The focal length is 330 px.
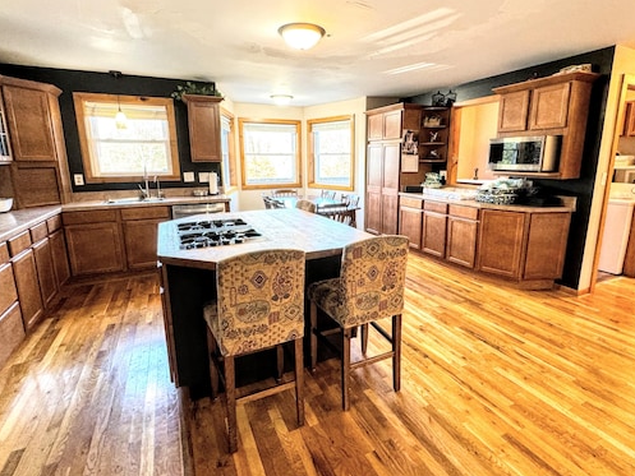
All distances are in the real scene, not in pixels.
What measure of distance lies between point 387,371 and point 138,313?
2.33 metres

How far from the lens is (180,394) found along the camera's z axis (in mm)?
2136

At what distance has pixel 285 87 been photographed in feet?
15.2

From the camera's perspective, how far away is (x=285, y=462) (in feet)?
5.49

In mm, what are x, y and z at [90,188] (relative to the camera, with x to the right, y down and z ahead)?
(-2770, -619, 4131)

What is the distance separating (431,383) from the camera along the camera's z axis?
2.19 metres

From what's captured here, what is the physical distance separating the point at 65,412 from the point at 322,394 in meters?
1.48

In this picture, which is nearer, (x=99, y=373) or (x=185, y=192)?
(x=99, y=373)

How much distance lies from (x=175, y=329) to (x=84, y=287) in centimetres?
246

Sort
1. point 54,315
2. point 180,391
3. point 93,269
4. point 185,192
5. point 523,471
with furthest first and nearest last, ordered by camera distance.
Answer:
point 185,192 > point 93,269 > point 54,315 > point 180,391 > point 523,471

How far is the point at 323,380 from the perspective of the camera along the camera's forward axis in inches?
88.3

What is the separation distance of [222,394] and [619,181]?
5.60 metres

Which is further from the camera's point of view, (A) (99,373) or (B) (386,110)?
(B) (386,110)

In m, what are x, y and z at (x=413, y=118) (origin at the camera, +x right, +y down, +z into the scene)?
(1.41, -1.77, 4.79)

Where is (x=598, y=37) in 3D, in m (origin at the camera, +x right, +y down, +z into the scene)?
(2.37, -1.69, 2.68)

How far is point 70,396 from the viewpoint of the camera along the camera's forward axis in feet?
7.01

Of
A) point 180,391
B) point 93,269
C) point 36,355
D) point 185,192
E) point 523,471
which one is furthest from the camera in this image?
point 185,192

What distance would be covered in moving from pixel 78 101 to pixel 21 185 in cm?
114

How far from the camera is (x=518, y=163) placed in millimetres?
3583

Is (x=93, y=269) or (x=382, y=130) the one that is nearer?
(x=93, y=269)

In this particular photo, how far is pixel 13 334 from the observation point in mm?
2547

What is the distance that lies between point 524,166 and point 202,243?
133 inches

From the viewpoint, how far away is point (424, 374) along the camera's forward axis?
2.27 m
